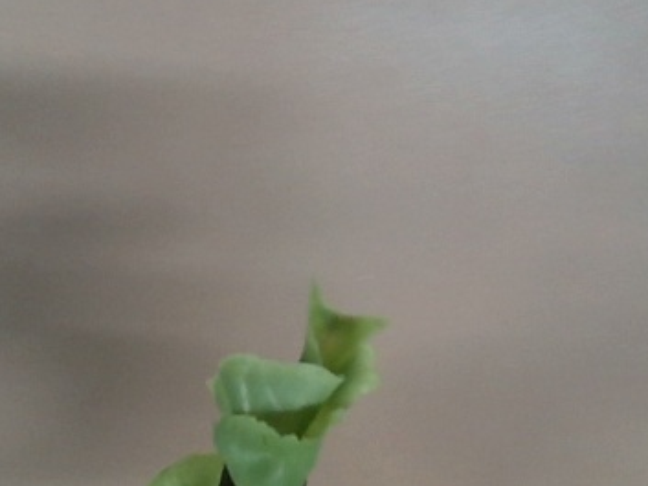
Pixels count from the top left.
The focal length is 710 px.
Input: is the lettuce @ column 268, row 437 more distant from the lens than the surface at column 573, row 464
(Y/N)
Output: N
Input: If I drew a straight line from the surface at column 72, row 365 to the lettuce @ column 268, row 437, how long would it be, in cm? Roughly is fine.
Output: 23 cm
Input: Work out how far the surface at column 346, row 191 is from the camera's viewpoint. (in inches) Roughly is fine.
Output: 12 in
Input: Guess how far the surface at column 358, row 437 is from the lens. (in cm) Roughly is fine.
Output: 35 cm
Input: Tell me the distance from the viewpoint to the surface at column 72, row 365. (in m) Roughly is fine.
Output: 0.33 m
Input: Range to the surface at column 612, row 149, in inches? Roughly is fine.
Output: 13 in
